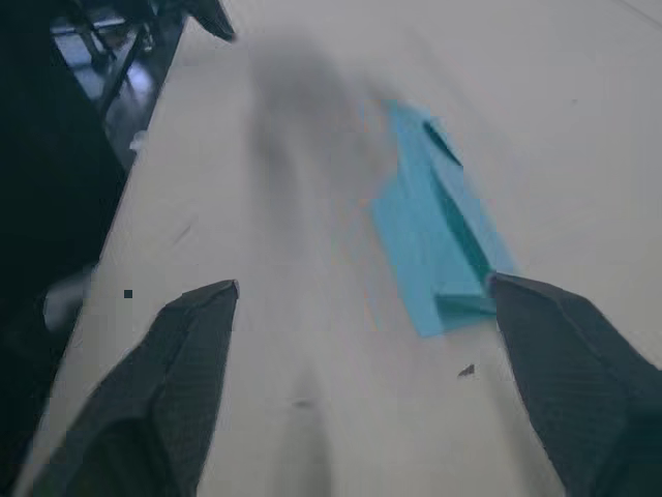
What's the depth to pixel [455, 314], in millimetres?
Answer: About 169 mm
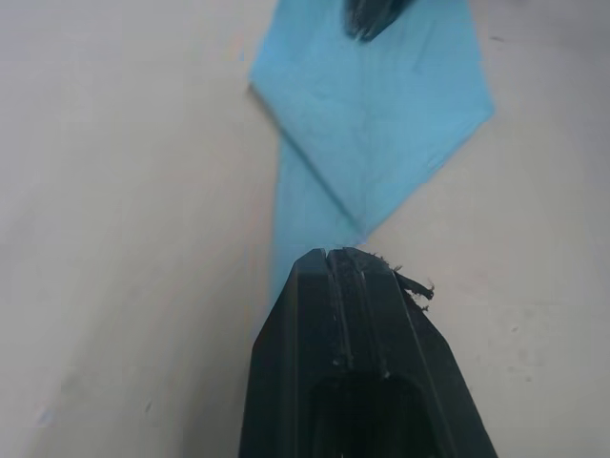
What's the depth to pixel [467, 261], in millimetres?
Answer: About 105 mm
